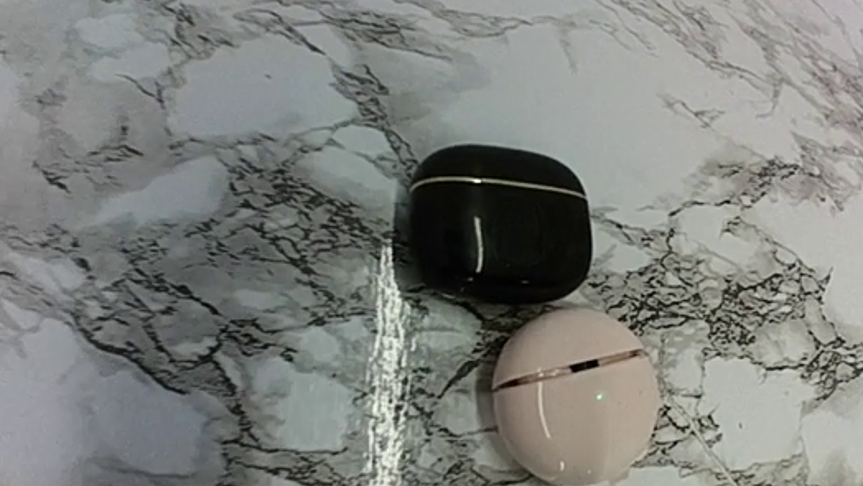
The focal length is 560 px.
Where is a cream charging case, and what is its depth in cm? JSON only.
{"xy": [577, 387], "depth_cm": 14.3}
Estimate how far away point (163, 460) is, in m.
0.12
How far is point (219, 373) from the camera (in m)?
0.13
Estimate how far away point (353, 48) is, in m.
0.17
